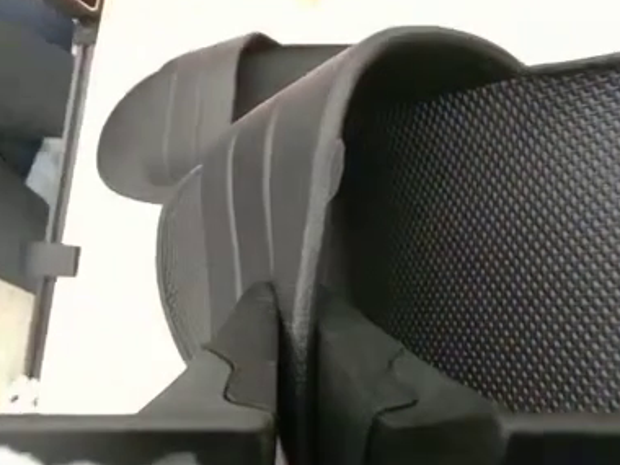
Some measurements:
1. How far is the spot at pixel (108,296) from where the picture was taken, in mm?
It's 367 mm away.
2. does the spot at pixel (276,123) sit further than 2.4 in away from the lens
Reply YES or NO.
YES
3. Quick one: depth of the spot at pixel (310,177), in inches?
About 3.7 in.
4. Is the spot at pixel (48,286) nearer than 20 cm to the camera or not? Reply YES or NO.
NO
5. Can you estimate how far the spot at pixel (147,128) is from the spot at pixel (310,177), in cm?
~26.0 cm
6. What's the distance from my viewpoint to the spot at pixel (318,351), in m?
I'd say 0.081 m.
